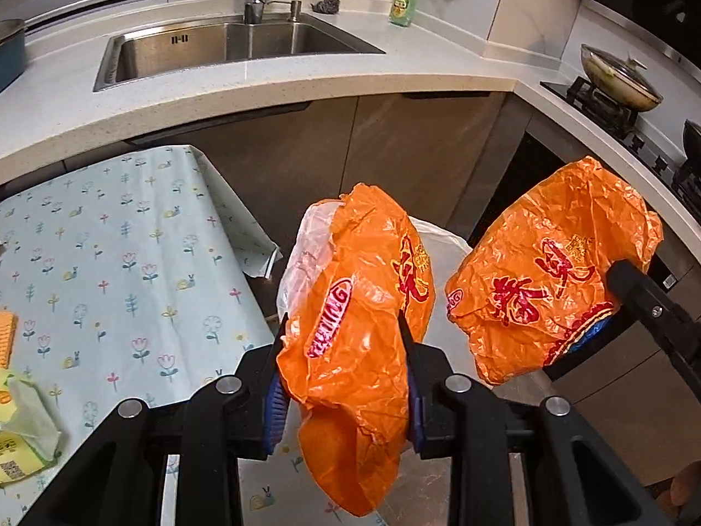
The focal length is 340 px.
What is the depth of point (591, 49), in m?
0.708
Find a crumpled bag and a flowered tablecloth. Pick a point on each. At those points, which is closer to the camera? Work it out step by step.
Crumpled bag: pixel (357, 343), depth ≈ 8.6 cm
Flowered tablecloth: pixel (121, 260), depth ≈ 28.9 cm
Compare the depths: 8.6 < 28.9
Closer to the camera: crumpled bag
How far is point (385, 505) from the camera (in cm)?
71.1
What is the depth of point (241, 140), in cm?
51.9
